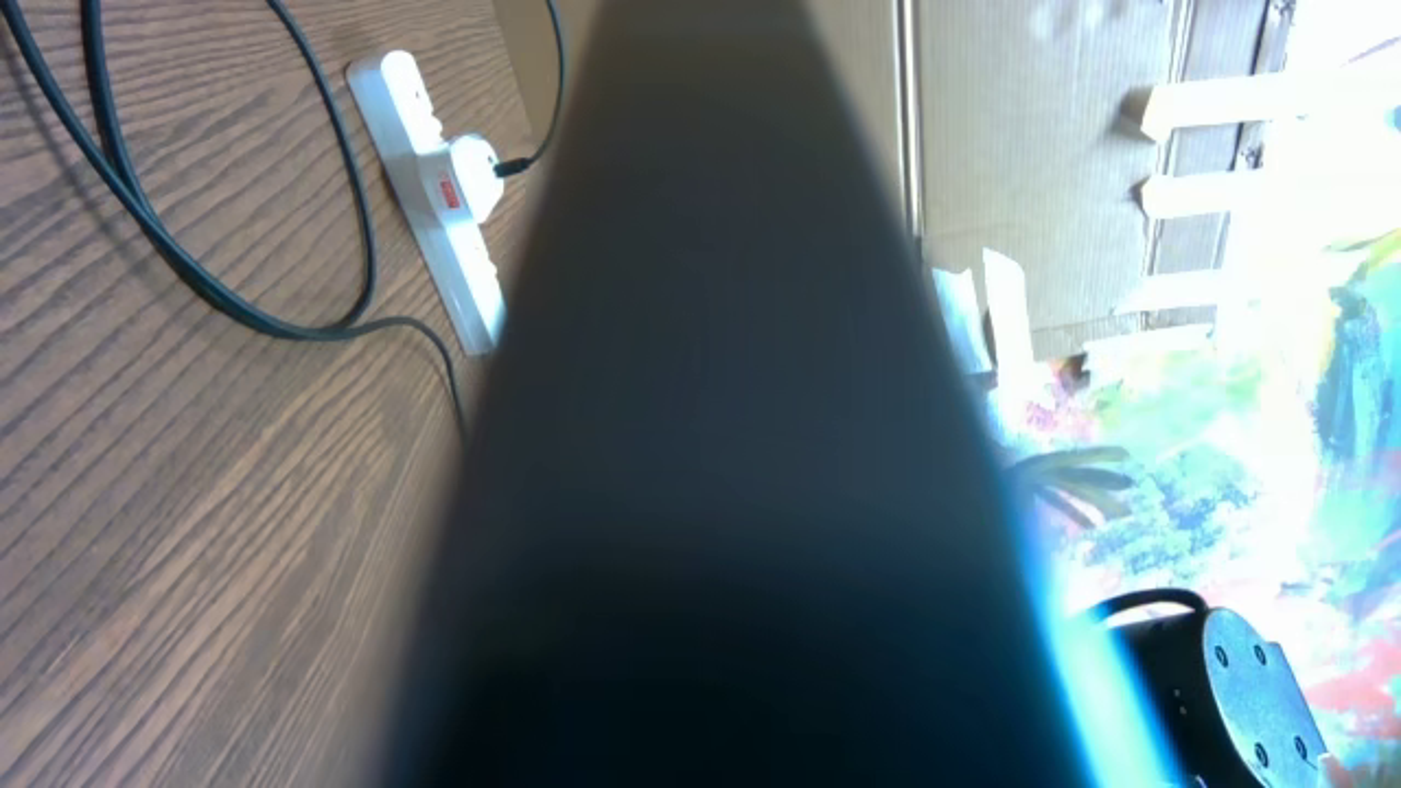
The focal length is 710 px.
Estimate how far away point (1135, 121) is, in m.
0.86
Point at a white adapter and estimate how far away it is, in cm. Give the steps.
Position in the image: (441, 171)
Edge pixels: (406, 213), (496, 173)
Size in pixels = sqrt((496 - 406)**2 + (213 - 173)**2) = 98 px
Actual size ~ 6.3 cm
Distance from the camera = focal length * actual size / size in pixels = 710 * 6.3 / 98 = 45.6 cm
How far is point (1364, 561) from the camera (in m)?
1.28
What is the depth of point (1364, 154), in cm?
88.5
